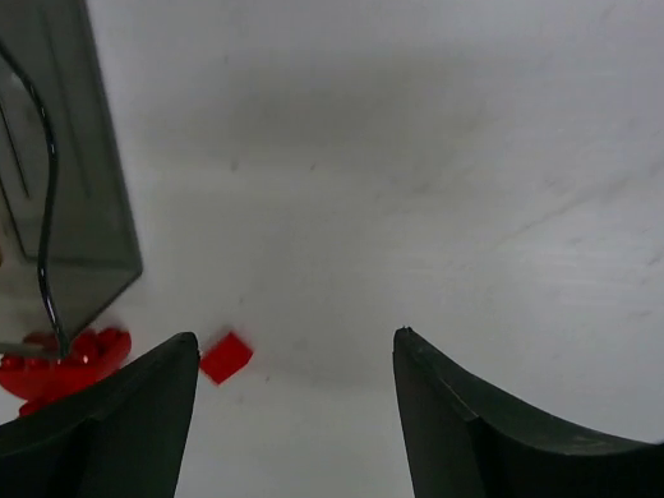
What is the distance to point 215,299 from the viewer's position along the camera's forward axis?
9.24 inches

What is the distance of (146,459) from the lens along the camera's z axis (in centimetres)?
10.0

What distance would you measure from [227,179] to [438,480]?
0.150m

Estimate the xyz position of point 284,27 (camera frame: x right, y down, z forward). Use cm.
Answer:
(-1.7, -7.9, 18.3)

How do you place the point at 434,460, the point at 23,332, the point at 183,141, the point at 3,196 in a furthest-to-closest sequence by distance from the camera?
the point at 23,332
the point at 3,196
the point at 183,141
the point at 434,460

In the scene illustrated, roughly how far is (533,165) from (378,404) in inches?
5.11

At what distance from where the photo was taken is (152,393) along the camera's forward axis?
105 mm

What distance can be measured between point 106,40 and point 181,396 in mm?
145

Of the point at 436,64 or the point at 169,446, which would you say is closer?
the point at 169,446

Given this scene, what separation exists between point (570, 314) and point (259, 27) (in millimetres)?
165

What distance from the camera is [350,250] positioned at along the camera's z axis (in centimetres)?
21.3

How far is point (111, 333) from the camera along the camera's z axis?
0.249 meters

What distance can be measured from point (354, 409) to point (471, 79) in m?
0.158

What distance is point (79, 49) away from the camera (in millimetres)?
197

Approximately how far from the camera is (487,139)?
0.187 m

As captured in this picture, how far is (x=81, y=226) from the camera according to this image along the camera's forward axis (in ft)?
0.756

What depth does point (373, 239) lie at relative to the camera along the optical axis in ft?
0.687

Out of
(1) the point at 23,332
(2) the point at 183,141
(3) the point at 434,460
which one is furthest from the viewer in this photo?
(1) the point at 23,332

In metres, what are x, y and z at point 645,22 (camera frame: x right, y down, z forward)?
(0.099, -0.071, 0.165)

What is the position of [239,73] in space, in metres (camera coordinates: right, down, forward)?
(-0.035, -0.066, 0.192)

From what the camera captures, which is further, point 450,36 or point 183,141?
point 183,141

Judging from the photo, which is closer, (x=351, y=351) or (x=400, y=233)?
(x=400, y=233)

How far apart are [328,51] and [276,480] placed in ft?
0.736
